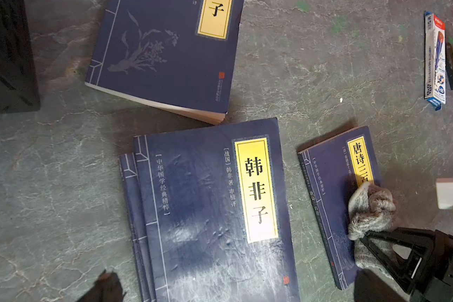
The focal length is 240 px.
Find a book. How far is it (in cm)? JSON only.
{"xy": [165, 49], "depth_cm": 24.0}
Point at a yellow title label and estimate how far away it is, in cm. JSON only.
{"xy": [357, 144], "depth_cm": 36.2}
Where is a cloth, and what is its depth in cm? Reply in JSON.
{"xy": [371, 202], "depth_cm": 33.6}
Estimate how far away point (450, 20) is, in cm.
58.3
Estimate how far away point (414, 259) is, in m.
0.289
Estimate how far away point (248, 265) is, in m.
0.206
